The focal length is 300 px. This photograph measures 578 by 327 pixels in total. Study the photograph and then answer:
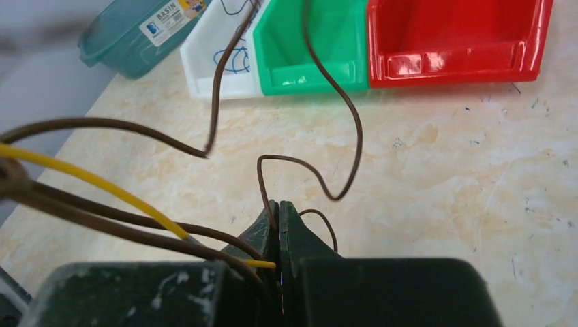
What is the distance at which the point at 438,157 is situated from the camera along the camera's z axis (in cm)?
23.4

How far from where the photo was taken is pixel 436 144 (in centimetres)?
24.0

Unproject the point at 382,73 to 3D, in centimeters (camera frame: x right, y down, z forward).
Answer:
(8.1, -8.0, 25.6)

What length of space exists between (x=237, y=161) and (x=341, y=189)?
0.133 m

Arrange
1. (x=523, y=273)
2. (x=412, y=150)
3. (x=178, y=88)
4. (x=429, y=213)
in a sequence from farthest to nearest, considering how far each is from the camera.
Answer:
(x=178, y=88) → (x=412, y=150) → (x=429, y=213) → (x=523, y=273)

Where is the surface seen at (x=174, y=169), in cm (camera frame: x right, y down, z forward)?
(-14.8, 0.6, 38.2)

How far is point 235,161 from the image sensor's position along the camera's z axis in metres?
0.338

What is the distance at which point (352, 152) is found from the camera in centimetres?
27.3

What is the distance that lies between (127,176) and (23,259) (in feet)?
0.686

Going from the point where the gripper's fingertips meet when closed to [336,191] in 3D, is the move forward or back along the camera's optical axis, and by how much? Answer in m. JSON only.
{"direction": "forward", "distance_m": 0.111}

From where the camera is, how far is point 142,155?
0.436m

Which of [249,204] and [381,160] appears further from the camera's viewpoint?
[249,204]

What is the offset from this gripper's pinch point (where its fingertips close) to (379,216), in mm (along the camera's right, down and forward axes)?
(75, 19, 82)

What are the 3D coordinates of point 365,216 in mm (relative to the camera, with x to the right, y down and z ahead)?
(61, 41, 236)

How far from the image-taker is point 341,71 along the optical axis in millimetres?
274

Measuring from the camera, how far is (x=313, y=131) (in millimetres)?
309

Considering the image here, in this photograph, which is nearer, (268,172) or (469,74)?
(469,74)

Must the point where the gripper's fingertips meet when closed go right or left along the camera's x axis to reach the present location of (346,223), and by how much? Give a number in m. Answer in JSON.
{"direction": "right", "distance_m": 0.051}

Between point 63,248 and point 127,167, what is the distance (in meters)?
0.138

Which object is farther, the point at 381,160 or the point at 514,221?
the point at 381,160

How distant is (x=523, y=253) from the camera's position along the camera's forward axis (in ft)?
0.587

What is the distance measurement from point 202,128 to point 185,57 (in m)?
0.092

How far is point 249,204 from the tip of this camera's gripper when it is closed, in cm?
15.4

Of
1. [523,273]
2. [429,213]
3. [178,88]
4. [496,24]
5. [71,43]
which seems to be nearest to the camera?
[523,273]

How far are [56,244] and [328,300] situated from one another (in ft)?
1.727

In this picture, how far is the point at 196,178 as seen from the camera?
35.4 centimetres

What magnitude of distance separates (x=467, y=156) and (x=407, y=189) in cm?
5.1
